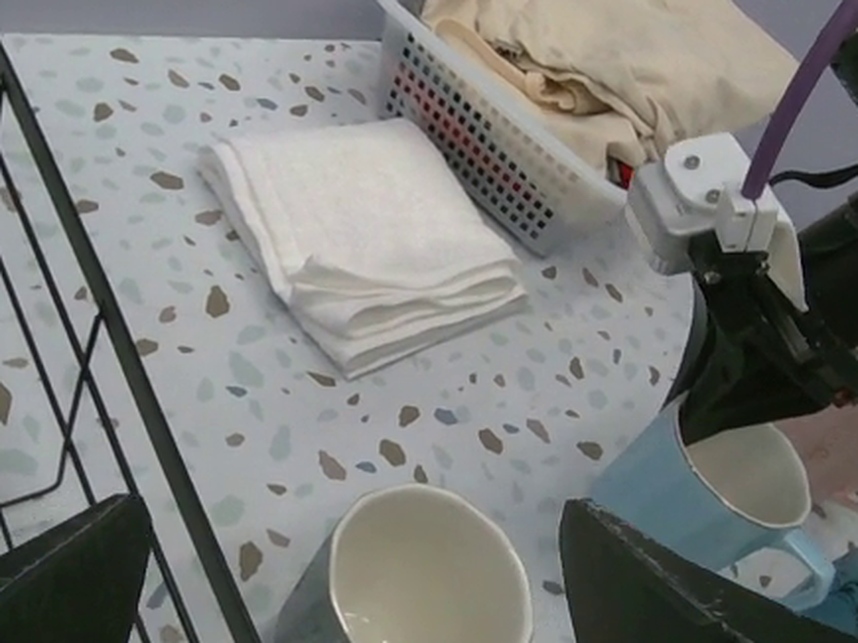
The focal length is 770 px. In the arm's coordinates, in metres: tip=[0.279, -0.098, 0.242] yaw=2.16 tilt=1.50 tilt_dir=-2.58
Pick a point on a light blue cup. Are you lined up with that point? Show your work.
Light blue cup: pixel (679, 498)
Spot straight below the gripper: (259, 640)
Offset right in the picture ≈ 0.205 m
Offset up in the picture ≈ 0.109 m
Picture right, in the arm's axes = (cos(yaw), sin(yaw)) = (cos(2.16), sin(2.16)) = (-0.556, 0.831)
Picture up, in the arm's axes = (-sin(yaw), cos(yaw)) = (-0.831, -0.556)
Move = offset right × picture right + offset up × picture up = 0.205 × (-0.556, 0.831) + 0.109 × (-0.831, -0.556) = (-0.205, 0.110) m
Target = tip + move = (0.279, -0.098) + (-0.205, 0.110) = (0.074, 0.012) m
Length of the move = √((-0.205)² + 0.110²) = 0.233 m
Lined up (within 0.02 m)? 0.233 ≥ 0.02, so no
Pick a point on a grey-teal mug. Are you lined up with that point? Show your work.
Grey-teal mug: pixel (407, 616)
Spot straight below the gripper: (259, 640)
Offset right in the picture ≈ 0.079 m
Offset up in the picture ≈ 0.047 m
Picture right, in the arm's axes = (cos(yaw), sin(yaw)) = (cos(2.16), sin(2.16)) = (-0.556, 0.831)
Picture up, in the arm's axes = (-sin(yaw), cos(yaw)) = (-0.831, -0.556)
Move = offset right × picture right + offset up × picture up = 0.079 × (-0.556, 0.831) + 0.047 × (-0.831, -0.556) = (-0.083, 0.040) m
Target = tip + move = (0.279, -0.098) + (-0.083, 0.040) = (0.196, -0.058) m
Length of the move = √((-0.083)² + 0.040²) = 0.092 m
Lined up (within 0.02 m)? 0.092 ≥ 0.02, so no
